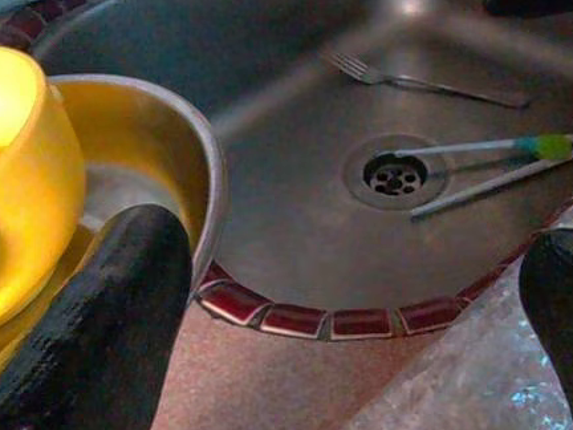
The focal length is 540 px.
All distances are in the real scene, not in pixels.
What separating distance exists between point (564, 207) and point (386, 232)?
241mm

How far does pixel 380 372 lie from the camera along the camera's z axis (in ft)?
0.50

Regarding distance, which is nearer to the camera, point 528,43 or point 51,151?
point 51,151

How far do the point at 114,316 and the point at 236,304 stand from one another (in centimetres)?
10.9

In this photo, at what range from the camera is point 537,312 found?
9.6 centimetres

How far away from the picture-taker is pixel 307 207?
0.43 metres

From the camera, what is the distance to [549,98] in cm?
45.5

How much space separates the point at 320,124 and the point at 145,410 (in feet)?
1.38

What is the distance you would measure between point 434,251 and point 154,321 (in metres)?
0.33

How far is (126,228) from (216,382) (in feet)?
0.28

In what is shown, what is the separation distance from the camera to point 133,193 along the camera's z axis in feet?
0.69

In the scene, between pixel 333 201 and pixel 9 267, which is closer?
pixel 9 267

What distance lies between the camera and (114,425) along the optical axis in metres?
0.07

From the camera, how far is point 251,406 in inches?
6.06

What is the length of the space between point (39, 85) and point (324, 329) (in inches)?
4.43

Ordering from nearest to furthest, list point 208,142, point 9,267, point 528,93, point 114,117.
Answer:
point 9,267
point 208,142
point 114,117
point 528,93

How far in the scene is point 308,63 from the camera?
506 millimetres

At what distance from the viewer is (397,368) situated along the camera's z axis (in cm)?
15.0

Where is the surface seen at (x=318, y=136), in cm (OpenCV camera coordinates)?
(2.9, -6.9, 47.6)

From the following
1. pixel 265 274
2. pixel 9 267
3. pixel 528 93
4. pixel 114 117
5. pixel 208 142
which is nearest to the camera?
pixel 9 267

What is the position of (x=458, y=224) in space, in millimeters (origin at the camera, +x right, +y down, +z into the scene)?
(129, 8, 395)

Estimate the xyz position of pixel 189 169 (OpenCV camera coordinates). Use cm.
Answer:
(-3.4, -1.6, 19.3)

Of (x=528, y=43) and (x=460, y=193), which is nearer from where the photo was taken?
(x=460, y=193)
